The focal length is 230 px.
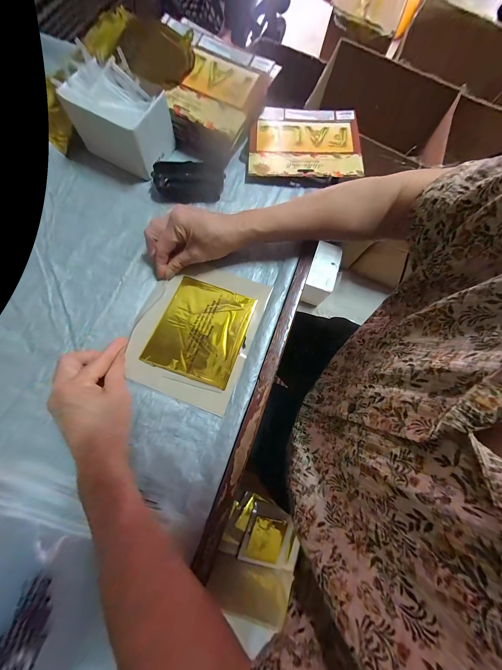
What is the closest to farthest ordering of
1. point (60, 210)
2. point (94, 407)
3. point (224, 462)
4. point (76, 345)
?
point (94, 407) < point (224, 462) < point (76, 345) < point (60, 210)

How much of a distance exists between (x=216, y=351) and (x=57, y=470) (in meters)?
0.23

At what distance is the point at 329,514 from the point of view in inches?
8.86

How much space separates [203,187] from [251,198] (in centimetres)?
8.3

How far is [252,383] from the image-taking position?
0.31 m

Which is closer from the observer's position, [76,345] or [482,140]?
[76,345]

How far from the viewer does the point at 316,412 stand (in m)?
0.35

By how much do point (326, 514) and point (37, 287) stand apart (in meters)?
0.47

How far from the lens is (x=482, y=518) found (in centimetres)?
13.4

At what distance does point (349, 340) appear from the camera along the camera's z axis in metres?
0.39

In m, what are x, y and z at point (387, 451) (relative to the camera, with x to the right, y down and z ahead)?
(0.119, 0.102, 0.201)

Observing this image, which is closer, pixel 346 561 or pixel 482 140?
pixel 346 561

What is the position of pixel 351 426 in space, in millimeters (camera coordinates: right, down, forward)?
(111, 101, 255)

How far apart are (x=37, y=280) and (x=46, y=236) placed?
0.07 meters

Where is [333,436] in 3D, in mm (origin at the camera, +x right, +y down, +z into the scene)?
(104, 128, 291)

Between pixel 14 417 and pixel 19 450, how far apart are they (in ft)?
0.14

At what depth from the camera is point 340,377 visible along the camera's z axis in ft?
1.17

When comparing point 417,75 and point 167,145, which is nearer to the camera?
point 167,145

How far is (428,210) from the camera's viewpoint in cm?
25.3

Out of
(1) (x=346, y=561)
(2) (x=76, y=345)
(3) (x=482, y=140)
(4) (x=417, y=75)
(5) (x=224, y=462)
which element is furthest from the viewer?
(3) (x=482, y=140)

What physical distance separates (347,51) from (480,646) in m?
1.34

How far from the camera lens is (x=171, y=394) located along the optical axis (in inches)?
12.19

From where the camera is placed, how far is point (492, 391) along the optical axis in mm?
152
